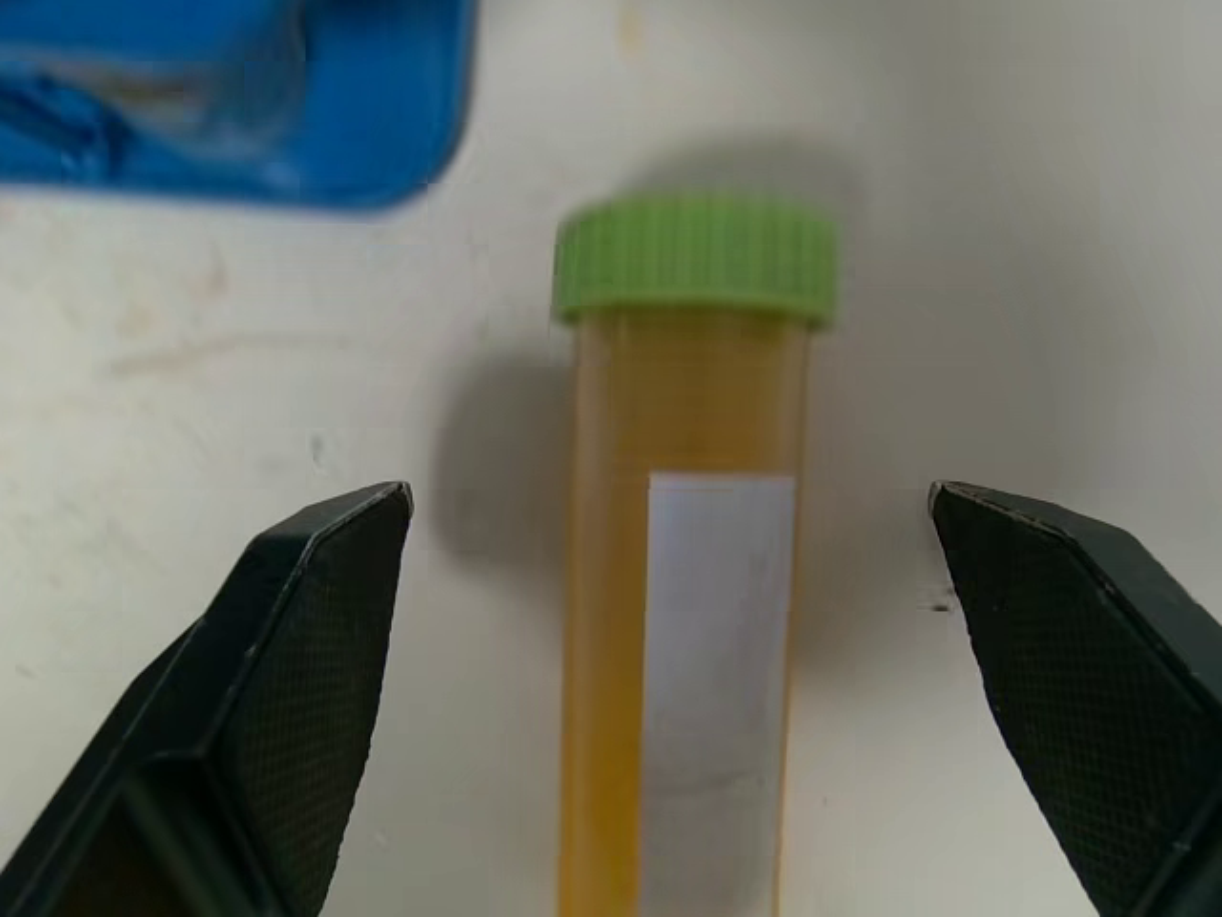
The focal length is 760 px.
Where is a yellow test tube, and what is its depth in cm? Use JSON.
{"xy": [694, 295], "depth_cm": 8.2}
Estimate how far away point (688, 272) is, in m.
0.083
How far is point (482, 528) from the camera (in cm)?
11.5
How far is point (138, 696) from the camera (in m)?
0.058
